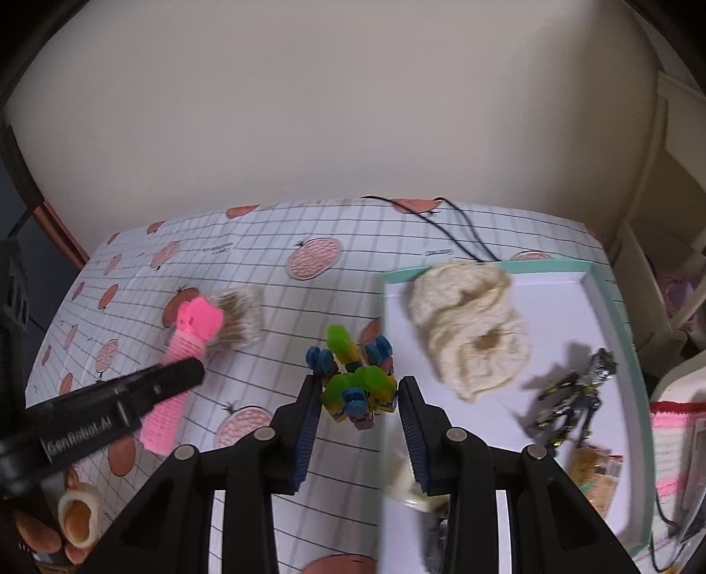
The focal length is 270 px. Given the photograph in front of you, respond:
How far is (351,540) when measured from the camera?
13.2 cm

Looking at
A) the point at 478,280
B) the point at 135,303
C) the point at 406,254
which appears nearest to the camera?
the point at 478,280

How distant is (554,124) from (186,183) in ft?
2.121

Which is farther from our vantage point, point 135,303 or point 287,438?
point 135,303

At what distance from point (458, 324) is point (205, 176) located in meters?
0.511

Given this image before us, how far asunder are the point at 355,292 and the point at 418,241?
0.098 m

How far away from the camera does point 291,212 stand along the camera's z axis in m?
0.391

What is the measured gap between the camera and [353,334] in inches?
9.62

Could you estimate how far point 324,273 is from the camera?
0.299 metres

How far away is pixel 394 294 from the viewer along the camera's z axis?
0.825 ft

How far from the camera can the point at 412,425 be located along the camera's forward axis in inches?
3.28

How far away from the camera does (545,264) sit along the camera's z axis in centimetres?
21.7

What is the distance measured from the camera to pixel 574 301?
20.9 centimetres

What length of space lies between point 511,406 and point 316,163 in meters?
0.404

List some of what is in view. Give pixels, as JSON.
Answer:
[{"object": "tray", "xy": [614, 309]}]

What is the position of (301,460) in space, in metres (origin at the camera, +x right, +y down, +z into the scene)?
(-0.016, 0.051, 0.068)

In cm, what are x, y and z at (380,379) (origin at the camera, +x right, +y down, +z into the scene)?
(1.1, 3.6, 10.1)

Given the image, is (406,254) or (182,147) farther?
(182,147)
